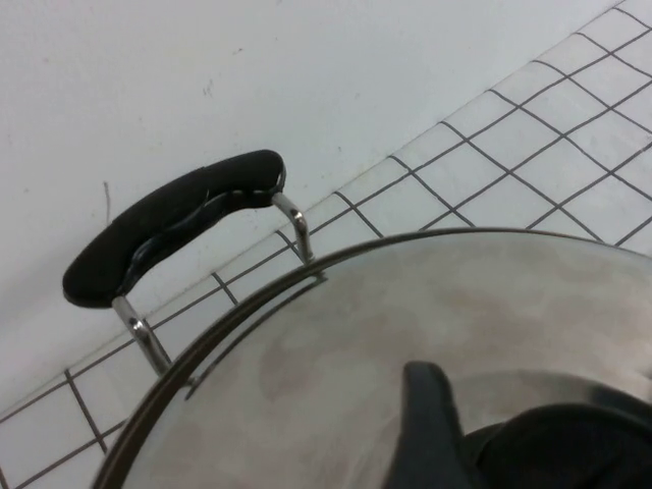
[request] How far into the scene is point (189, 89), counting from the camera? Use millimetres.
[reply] 309 mm
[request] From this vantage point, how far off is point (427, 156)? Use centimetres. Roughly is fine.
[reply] 45 cm
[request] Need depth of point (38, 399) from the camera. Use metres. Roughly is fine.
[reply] 0.37 m
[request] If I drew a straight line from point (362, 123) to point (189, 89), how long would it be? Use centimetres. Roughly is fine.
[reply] 14 cm
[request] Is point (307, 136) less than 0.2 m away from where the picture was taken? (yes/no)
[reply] no
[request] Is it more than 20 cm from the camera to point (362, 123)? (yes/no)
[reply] yes
